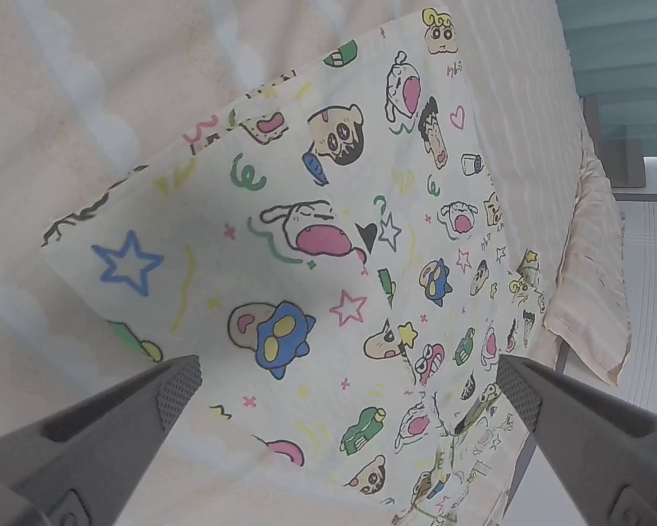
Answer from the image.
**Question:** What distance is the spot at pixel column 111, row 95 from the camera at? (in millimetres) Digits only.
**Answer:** 107

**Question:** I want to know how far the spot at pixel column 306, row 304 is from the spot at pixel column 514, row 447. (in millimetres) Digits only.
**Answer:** 822

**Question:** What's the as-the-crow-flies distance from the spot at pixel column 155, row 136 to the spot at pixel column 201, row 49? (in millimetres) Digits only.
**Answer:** 49

